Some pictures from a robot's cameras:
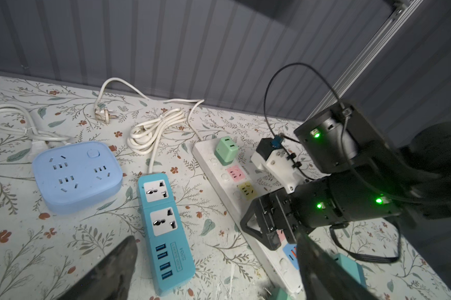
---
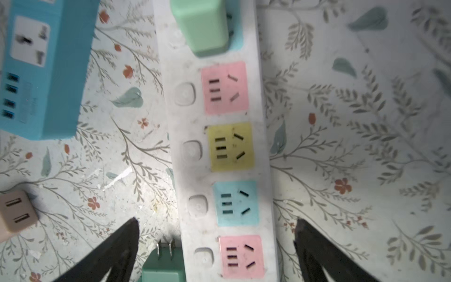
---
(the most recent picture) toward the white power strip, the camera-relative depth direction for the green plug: farther
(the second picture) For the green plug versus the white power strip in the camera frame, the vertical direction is up.
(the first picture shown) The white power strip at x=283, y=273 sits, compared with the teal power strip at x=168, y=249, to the right in the photo.
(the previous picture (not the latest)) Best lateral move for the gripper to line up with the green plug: right.
